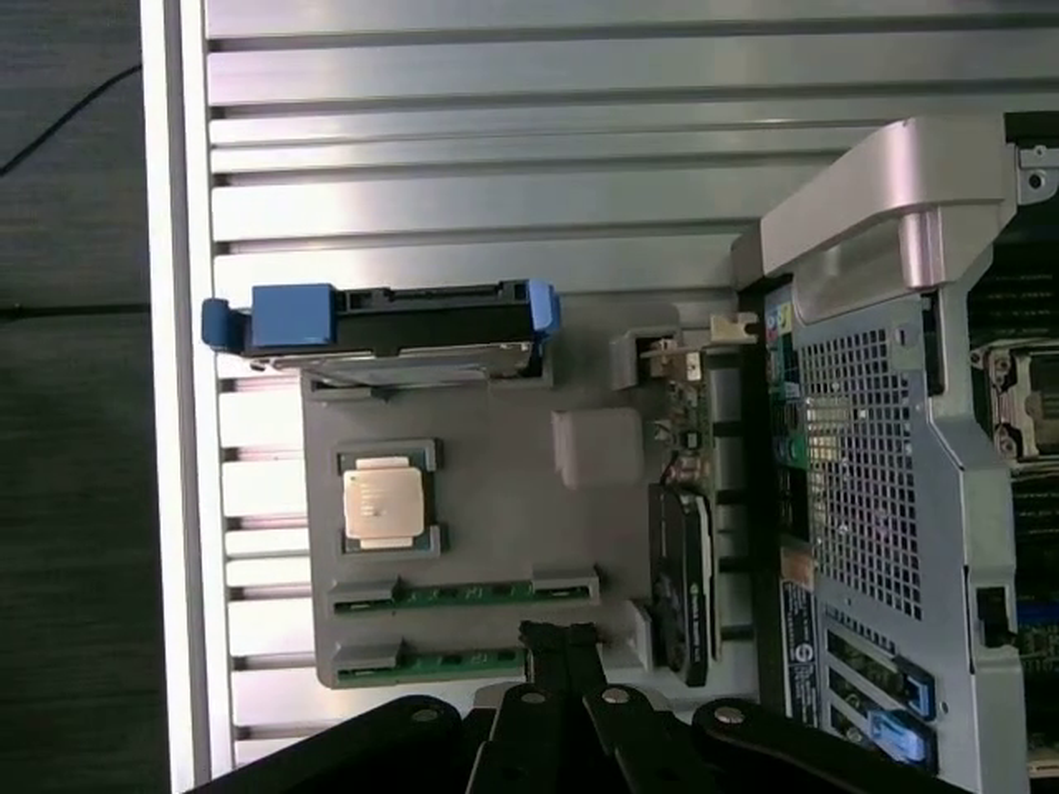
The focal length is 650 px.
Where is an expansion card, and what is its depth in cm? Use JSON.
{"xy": [682, 579], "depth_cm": 30.1}
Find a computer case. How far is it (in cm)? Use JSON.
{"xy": [894, 498], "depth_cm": 25.4}
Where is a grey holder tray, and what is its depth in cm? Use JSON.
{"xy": [498, 480], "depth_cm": 36.7}
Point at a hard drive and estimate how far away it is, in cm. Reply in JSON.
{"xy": [389, 320], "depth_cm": 22.1}
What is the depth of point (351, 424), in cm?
36.6
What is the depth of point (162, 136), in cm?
37.6
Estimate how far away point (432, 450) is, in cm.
35.6
